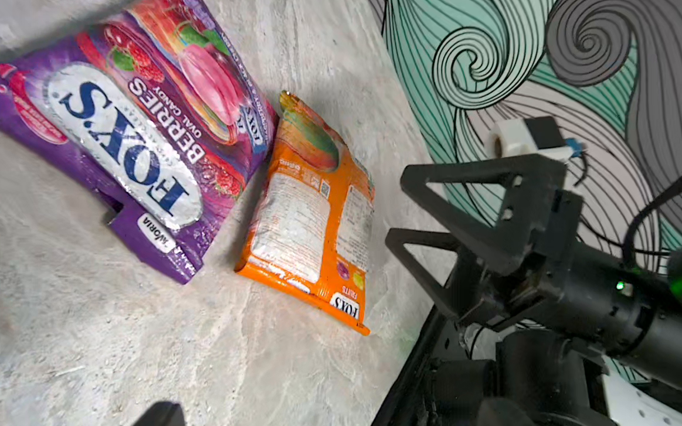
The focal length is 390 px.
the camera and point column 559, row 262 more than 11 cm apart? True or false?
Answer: True
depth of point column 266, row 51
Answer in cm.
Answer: 34.7 cm, roughly.
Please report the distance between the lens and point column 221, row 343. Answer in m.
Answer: I'd say 0.245 m.
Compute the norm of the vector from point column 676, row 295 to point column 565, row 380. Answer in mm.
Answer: Roughly 114 mm in a straight line.
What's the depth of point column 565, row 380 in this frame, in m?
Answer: Around 0.303 m.
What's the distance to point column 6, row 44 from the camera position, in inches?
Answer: 7.4 in from the camera.
